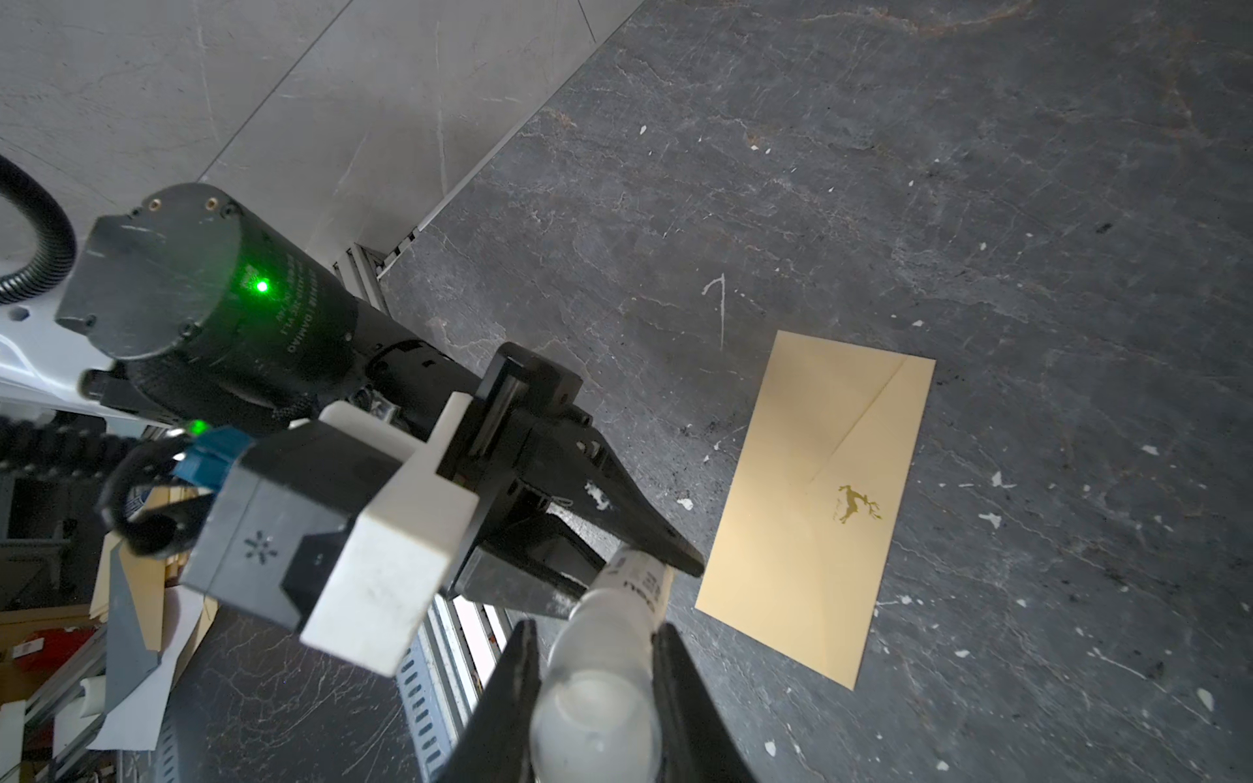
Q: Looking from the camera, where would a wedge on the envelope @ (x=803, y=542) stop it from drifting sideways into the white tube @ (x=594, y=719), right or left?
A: left
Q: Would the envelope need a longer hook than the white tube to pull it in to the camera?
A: yes
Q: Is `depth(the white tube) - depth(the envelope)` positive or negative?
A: negative
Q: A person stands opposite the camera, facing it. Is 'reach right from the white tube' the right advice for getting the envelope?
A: no
